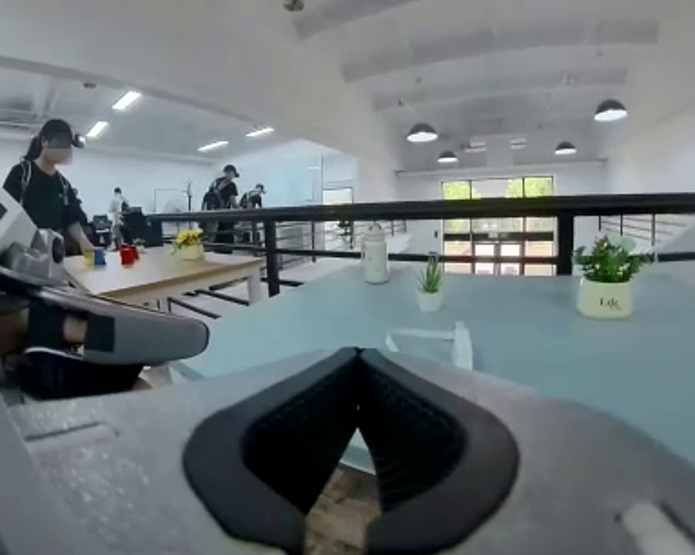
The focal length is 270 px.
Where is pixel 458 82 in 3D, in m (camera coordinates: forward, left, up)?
(3.868, -2.008, 3.424)

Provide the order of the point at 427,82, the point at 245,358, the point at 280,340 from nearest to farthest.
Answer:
1. the point at 245,358
2. the point at 280,340
3. the point at 427,82

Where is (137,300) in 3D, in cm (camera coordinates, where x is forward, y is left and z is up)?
(84.3, 72.2, -10.9)

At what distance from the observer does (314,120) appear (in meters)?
3.974

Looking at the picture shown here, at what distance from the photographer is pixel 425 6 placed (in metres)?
2.350

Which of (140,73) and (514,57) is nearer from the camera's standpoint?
(140,73)

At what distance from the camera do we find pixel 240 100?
2820 millimetres

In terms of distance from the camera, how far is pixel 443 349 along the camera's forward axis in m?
0.477

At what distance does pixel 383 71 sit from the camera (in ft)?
11.954

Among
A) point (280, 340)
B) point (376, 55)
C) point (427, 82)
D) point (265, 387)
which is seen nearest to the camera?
point (265, 387)

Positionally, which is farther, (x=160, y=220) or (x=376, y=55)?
(x=376, y=55)

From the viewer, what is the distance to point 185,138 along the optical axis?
477.1cm

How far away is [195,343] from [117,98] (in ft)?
17.056

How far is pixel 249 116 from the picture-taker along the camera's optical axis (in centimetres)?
301.5

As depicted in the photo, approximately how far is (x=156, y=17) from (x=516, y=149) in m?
6.728

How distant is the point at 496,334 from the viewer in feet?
1.635

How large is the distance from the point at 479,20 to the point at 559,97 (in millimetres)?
2491

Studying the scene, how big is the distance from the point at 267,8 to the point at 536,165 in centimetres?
603.8

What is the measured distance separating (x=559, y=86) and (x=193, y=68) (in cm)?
565.2

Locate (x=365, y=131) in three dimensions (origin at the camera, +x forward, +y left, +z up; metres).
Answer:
(5.066, -0.357, 2.974)

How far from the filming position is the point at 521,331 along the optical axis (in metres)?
0.496

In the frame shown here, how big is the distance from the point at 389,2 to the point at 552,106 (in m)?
3.964

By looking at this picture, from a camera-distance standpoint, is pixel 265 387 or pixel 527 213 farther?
pixel 527 213
